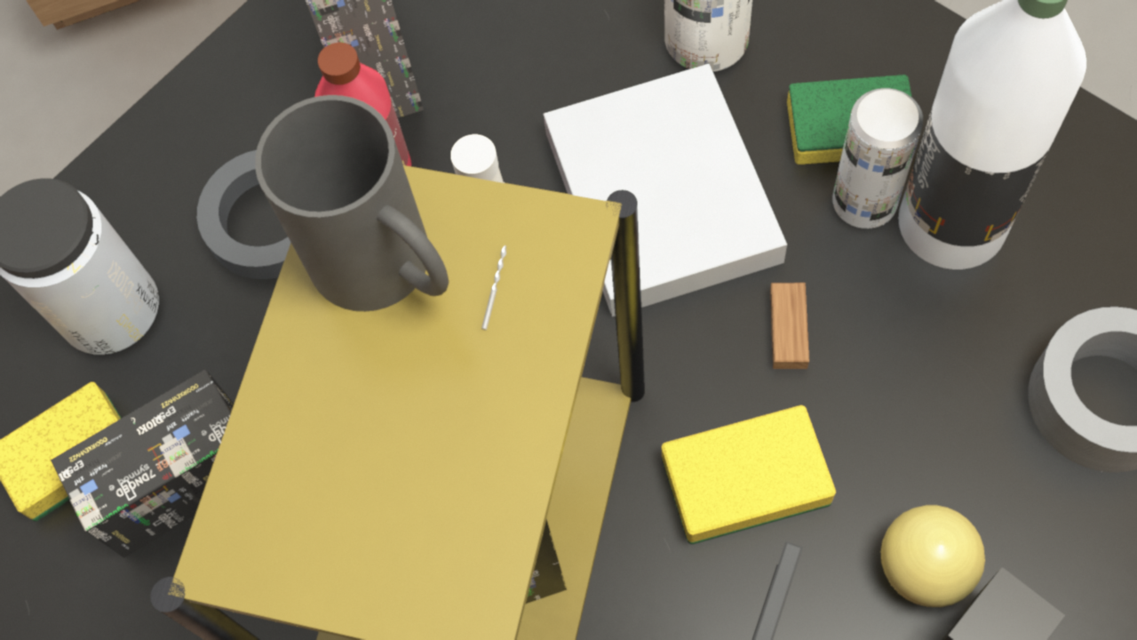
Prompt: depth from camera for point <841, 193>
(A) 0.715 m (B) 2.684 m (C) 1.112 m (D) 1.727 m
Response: (C) 1.112 m

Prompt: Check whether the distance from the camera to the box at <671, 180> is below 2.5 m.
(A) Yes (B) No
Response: (A) Yes

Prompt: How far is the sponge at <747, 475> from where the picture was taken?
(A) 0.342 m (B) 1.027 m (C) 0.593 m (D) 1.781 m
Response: (B) 1.027 m

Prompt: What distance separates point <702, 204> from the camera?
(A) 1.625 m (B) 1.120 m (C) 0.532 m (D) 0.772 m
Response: (B) 1.120 m

